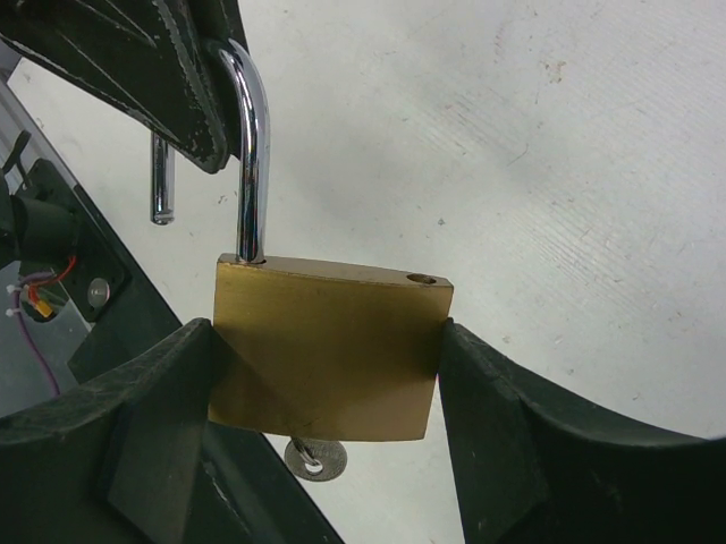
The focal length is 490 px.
Hey, which is nearer the camera, the spot at (575, 390) or the spot at (344, 231)? Tell me briefly.
The spot at (575, 390), I think.
Estimate the distance that separates the spot at (482, 323) and the spot at (344, 231). I need it in cm. Tell me briefly.
Best guess: 12.7 cm.
What is the distance between the camera and the spot at (453, 193) in cm? Answer in a sentence.
The camera is 36.1 cm from the spot at (453, 193).
